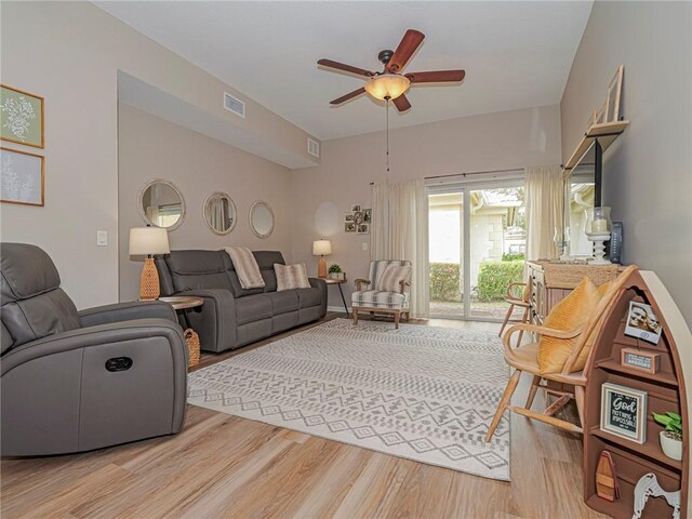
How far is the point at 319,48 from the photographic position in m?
3.36

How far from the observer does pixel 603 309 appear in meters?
1.40

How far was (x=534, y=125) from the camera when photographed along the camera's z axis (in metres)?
4.75

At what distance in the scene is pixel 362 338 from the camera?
409 centimetres

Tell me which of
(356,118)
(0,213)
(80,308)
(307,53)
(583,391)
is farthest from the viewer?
(356,118)

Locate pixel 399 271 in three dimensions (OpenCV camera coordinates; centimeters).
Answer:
(79, 18, 508)

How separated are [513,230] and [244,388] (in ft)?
14.0

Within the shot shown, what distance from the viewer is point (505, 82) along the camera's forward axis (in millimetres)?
4074

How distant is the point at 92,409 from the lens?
5.39 feet

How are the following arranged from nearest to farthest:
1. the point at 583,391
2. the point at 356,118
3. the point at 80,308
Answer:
the point at 583,391
the point at 80,308
the point at 356,118

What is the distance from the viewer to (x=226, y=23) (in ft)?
9.78

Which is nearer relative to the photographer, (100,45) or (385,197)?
(100,45)

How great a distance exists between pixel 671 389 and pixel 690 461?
324mm

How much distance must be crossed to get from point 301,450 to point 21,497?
3.83 feet

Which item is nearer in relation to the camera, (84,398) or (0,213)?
(84,398)

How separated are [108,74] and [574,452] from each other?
4155 millimetres

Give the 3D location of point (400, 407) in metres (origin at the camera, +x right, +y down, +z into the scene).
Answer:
(0.36, 0.97, 2.26)

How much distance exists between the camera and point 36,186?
2.37 meters

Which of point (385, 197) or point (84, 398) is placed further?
point (385, 197)

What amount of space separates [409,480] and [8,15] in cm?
367

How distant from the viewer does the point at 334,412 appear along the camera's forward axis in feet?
7.19

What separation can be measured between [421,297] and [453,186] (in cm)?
181

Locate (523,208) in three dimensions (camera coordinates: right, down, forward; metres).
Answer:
(2.53, -0.73, 4.88)
